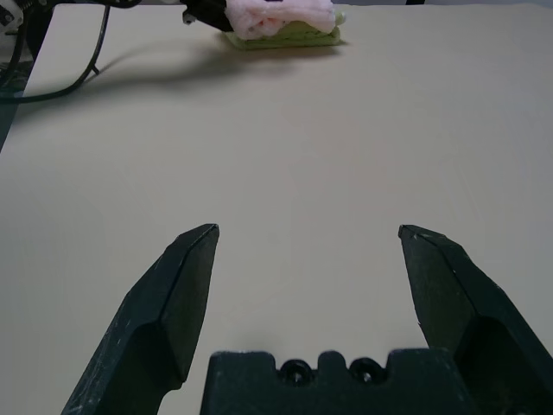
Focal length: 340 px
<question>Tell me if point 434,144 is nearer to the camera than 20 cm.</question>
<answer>no</answer>
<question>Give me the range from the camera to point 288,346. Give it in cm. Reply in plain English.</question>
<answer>Along the camera's viewing axis, point 288,346 is 16.2 cm out.</answer>
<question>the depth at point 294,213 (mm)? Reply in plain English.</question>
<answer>Along the camera's viewing axis, point 294,213 is 229 mm out.</answer>
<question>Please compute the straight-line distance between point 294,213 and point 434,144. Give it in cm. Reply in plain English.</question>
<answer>Going straight from point 294,213 to point 434,144 covers 17.7 cm.</answer>
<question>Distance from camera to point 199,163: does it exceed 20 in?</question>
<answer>no</answer>
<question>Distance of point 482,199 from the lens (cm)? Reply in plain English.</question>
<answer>Point 482,199 lies at roughly 26.2 cm from the camera.</answer>
